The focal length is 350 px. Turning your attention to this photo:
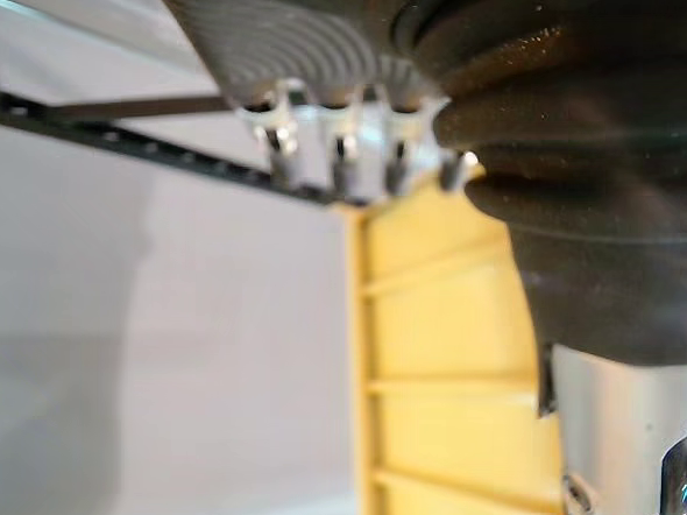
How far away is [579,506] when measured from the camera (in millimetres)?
102

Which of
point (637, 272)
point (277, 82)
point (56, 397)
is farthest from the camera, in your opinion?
point (56, 397)

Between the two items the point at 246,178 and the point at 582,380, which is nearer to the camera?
the point at 582,380

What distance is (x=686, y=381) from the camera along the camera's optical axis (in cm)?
7.7

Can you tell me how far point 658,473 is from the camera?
84mm

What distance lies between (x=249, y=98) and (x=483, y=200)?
0.076m

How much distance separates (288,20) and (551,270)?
8.2 cm

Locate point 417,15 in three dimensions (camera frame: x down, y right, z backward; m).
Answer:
(-0.043, 0.013, -0.063)

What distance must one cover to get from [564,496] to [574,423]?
32 mm

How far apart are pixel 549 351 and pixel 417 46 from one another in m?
0.086

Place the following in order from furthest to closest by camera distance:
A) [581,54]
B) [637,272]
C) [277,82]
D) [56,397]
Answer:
[56,397]
[277,82]
[637,272]
[581,54]

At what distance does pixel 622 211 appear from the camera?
5.9cm

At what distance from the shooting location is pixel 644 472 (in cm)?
8.7

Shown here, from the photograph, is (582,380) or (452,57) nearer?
(452,57)

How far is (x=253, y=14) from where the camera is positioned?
0.251 feet

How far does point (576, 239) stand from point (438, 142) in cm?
3.7

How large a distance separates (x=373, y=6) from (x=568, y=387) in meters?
0.104

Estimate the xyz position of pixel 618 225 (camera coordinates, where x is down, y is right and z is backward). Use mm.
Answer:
(-6, 48, -60)

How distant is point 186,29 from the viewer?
0.086 m

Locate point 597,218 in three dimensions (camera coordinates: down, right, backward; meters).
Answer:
(-0.007, 0.045, -0.061)

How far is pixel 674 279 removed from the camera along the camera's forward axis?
2.76 inches

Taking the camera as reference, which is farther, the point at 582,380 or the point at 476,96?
the point at 582,380

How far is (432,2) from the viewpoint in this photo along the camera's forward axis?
6.1 centimetres
